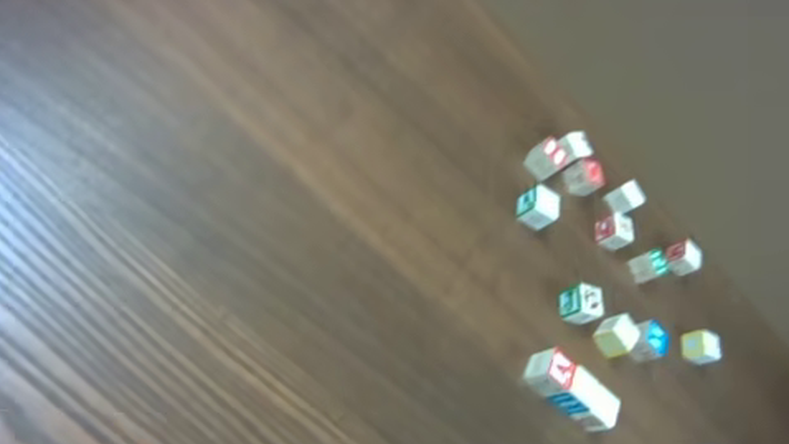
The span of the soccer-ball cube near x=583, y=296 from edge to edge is 4.4cm.
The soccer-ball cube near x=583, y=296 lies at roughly 52.3cm from the camera.
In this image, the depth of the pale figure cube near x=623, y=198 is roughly 64.0cm.
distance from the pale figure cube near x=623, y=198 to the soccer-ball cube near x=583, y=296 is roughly 18.2cm
